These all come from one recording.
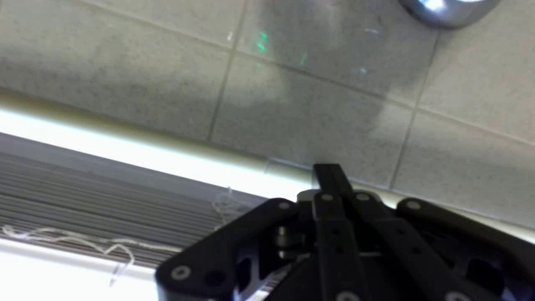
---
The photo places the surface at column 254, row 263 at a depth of 10.5 cm.
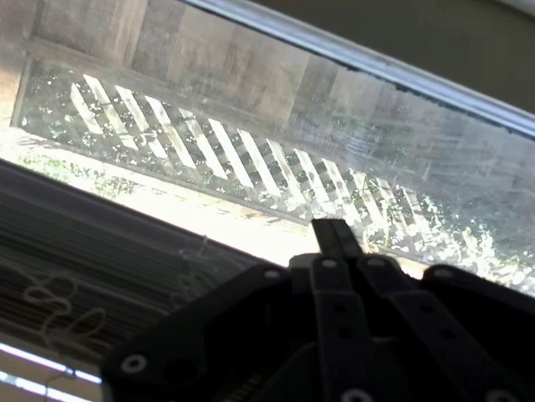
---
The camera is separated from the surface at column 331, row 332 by 8.9 cm.
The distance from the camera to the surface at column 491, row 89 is 21.9 cm.
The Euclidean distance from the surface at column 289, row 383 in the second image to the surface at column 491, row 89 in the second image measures 20.1 cm.
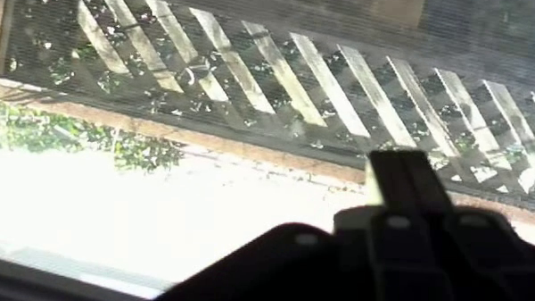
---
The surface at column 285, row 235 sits 12.1 cm from the camera.
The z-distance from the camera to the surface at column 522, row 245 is 12.1 cm.
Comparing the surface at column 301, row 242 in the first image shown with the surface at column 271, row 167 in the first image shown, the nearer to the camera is the surface at column 301, row 242 in the first image shown.
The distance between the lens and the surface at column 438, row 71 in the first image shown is 17.4 cm.
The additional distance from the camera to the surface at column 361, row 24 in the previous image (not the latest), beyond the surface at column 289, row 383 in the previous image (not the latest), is 11.7 cm.
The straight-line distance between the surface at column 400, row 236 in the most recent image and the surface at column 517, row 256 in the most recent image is 2.1 cm.
